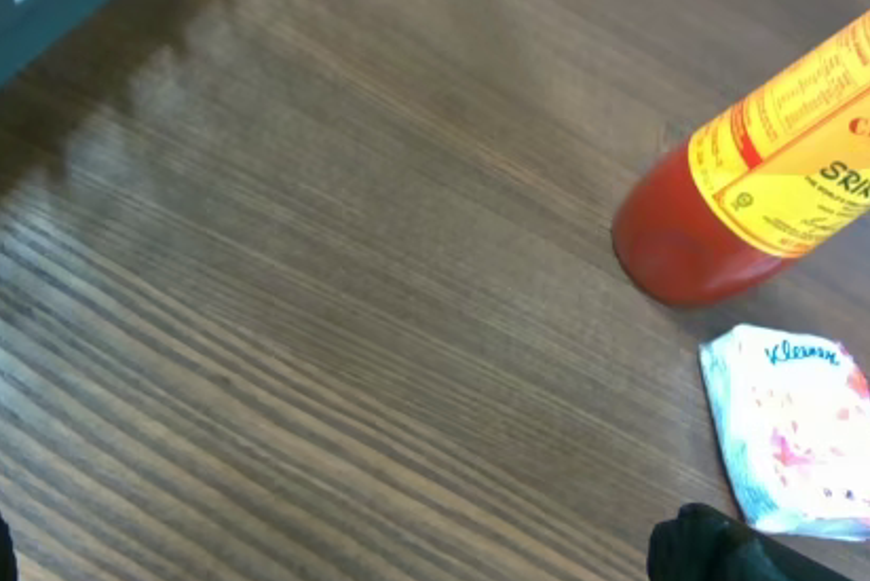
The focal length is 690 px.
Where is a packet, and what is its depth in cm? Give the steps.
Location: (814, 467)
Opposite edges: (767, 329), (836, 538)
Span in pixels = sqrt((836 - 767)**2 + (538 - 329)**2) = 220 px
Physical span ~ 7.6 cm
Depth = focal length * physical span / span in pixels = 690 * 7.6 / 220 = 23.8 cm
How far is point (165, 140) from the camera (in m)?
0.24
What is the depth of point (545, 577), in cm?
21.1
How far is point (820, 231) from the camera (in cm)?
23.4
